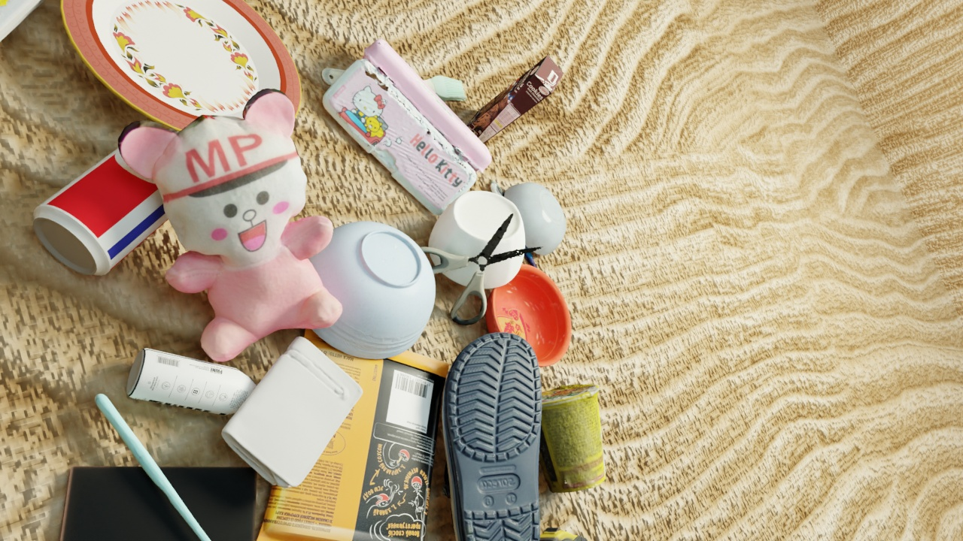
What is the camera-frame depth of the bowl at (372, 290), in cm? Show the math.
Edges: (372, 221), (372, 359)
Actual span parallel to the image plane: about 13.9 cm
Span in the image = 359 - 221 = 138 px
Focal length: about 690 px
Distance from the camera = focal length * actual span / span in the image = 690 * 13.9 / 138 = 69.5 cm
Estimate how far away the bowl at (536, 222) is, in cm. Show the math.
Edges: (522, 183), (552, 252)
Actual span parallel to the image plane: about 10.2 cm
Span in the image = sqrt((552 - 522)^2 + (252 - 183)^2) = 75 px
Distance from the camera = focal length * actual span / span in the image = 690 * 10.2 / 75 = 93.8 cm
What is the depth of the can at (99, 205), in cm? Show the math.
Edges: (54, 257), (143, 178)
Actual span parallel to the image plane: about 10.0 cm
Span in the image = sqrt((143 - 54)^2 + (257 - 178)^2) = 119 px
Distance from the camera = focal length * actual span / span in the image = 690 * 10.0 / 119 = 58.0 cm
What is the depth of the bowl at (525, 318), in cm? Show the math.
Edges: (491, 290), (569, 343)
Actual span parallel to the image plane: about 11.7 cm
Span in the image = sqrt((569 - 491)^2 + (343 - 290)^2) = 94 px
Distance from the camera = focal length * actual span / span in the image = 690 * 11.7 / 94 = 85.9 cm
